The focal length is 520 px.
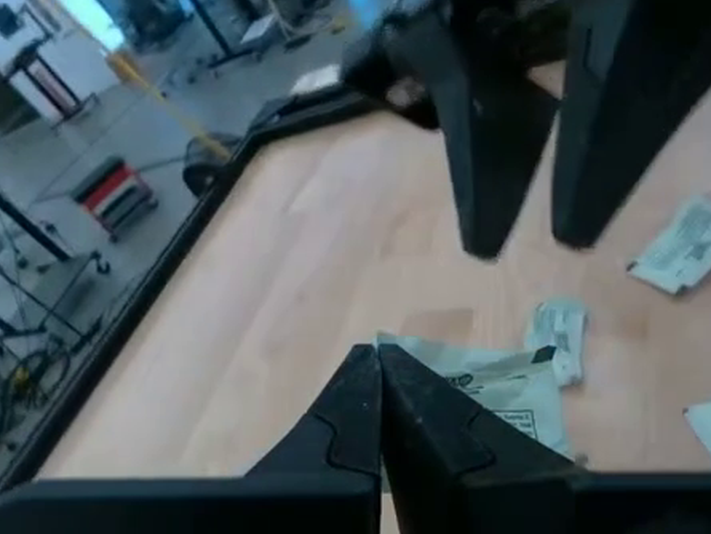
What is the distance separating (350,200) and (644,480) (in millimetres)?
461

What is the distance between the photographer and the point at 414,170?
476 millimetres

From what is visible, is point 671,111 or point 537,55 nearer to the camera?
point 671,111

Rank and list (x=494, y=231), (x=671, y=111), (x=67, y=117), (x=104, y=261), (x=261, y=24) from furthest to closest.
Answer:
(x=67, y=117), (x=261, y=24), (x=104, y=261), (x=494, y=231), (x=671, y=111)

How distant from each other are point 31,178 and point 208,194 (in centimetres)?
482.9

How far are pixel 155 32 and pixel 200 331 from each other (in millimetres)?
5674

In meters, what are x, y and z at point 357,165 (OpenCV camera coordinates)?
(0.001, -0.104, 0.532)

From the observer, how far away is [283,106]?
696 millimetres

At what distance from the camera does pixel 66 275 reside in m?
2.892

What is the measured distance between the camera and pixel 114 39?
518.2 centimetres

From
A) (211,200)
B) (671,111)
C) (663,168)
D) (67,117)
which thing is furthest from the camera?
(67,117)

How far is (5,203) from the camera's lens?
273.1 cm

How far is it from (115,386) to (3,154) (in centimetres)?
534.8

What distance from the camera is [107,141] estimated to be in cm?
471.4

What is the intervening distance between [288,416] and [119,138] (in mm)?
5030

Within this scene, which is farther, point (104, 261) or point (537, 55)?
point (104, 261)

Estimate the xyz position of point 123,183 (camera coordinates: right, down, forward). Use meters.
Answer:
(-1.499, -0.542, 3.252)

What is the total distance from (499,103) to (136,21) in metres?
5.968

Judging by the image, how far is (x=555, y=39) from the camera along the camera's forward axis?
6.64 inches

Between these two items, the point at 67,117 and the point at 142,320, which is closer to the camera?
the point at 142,320

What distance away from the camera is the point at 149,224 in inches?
123.08

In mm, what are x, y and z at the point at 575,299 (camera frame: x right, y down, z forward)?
(125, 19, 301)

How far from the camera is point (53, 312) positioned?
2.639 meters
